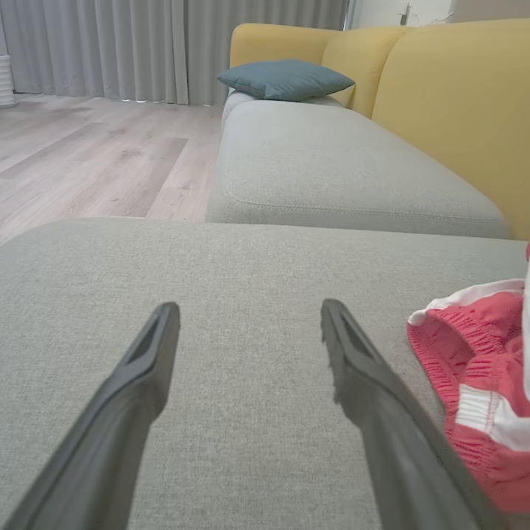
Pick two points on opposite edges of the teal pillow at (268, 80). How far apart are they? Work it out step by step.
Actual size: about 61.9 cm
Opposite edges: (219, 80), (352, 80)
Size in the image = 352 - 219 = 133 px
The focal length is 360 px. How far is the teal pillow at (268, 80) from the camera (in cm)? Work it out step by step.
Distance from the camera = focal length * actual size / size in the image = 360 * 61.9 / 133 = 167.5 cm
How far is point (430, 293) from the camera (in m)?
0.324
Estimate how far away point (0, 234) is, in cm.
111.9
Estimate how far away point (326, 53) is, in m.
2.354
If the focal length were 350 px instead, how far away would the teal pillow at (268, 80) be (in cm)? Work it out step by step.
Distance from the camera = focal length * actual size / size in the image = 350 * 61.9 / 133 = 162.9 cm
